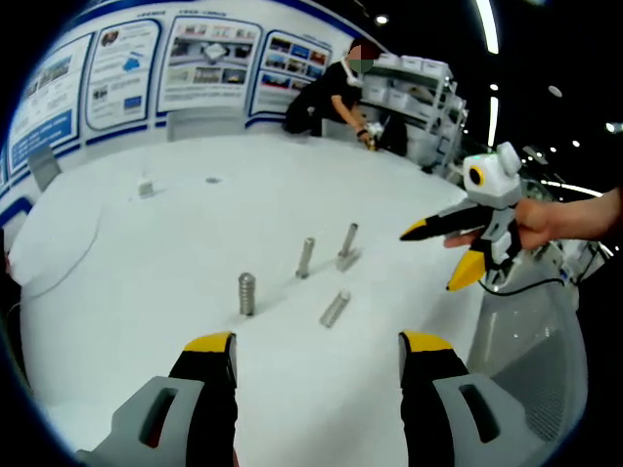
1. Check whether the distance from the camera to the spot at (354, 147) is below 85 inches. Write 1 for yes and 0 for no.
1
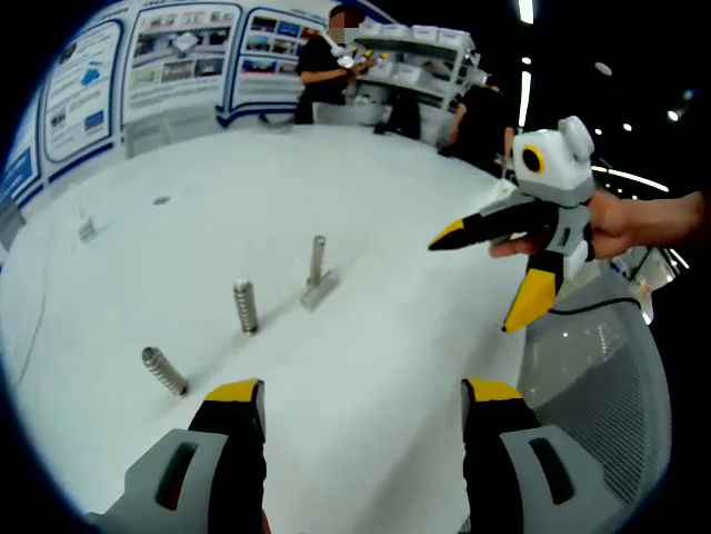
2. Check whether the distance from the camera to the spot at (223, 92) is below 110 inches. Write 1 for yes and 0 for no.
1
